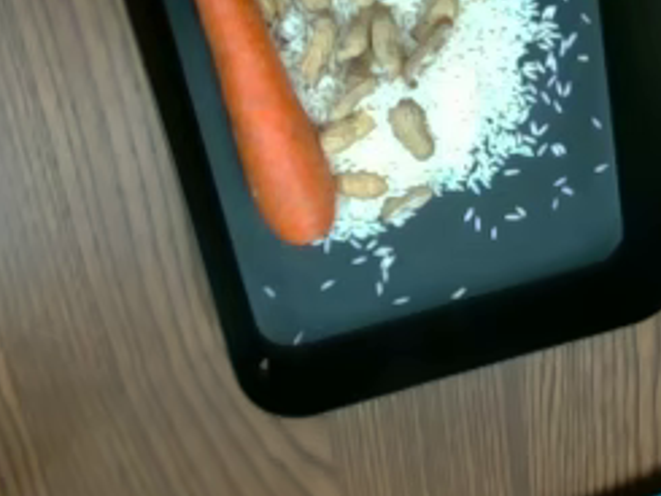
Q1. The black tray seen at (206, 187) and the spot at (468, 440): which one is nearer to the camera? Use a full sentence.
A1. Out of the black tray seen at (206, 187) and the spot at (468, 440), closest to the camera is the black tray seen at (206, 187).

Q2. How much more remote from the camera is the spot at (576, 462) than the spot at (120, 203)? Use a full sentence.
A2. Relative to the camera, the spot at (576, 462) is deeper than the spot at (120, 203) by 7.4 cm.

Q3. what is distance of the spot at (430, 295) to the camera
Tell me briefly.
A3. The depth of the spot at (430, 295) is 38.0 cm.

Q4. What depth does the camera see the spot at (200, 71) at? Use a full sentence.
A4. Seen from the camera, the spot at (200, 71) lies at a depth of 32.9 cm.

Q5. What distance is the spot at (408, 279) from the camera at? Use a full sentence.
A5. The z-distance from the camera to the spot at (408, 279) is 37.5 cm.

Q6. Depth of the spot at (505, 435) from the viewer? Use a full sentence.
A6. The picture puts the spot at (505, 435) at a depth of 41.3 cm.

